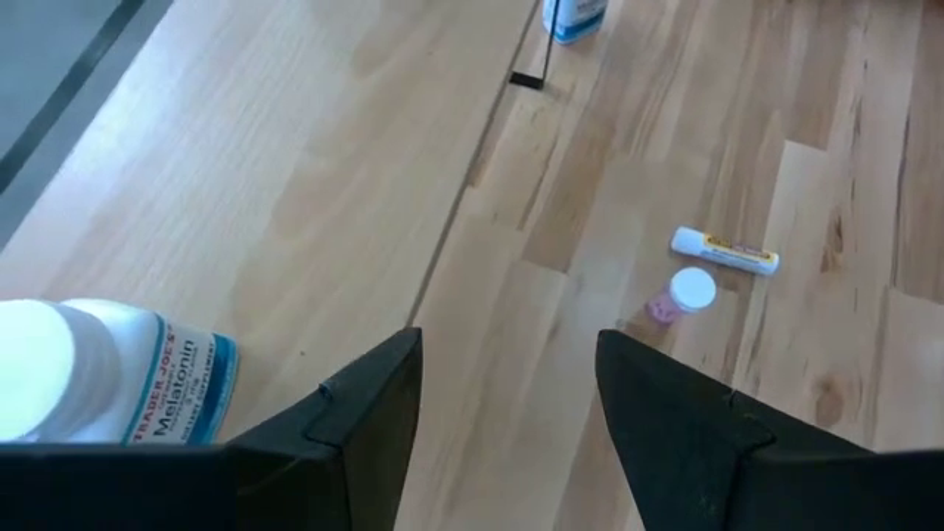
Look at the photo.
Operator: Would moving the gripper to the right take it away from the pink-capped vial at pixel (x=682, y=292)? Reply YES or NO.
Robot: NO
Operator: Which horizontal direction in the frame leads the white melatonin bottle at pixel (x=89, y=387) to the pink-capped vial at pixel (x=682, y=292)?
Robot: right
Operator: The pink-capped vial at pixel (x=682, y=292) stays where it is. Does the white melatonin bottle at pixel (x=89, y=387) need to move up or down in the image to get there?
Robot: up
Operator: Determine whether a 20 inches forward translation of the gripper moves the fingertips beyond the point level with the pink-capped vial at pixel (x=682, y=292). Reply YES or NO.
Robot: YES
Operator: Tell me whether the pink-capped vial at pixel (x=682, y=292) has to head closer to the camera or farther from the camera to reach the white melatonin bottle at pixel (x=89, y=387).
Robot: closer
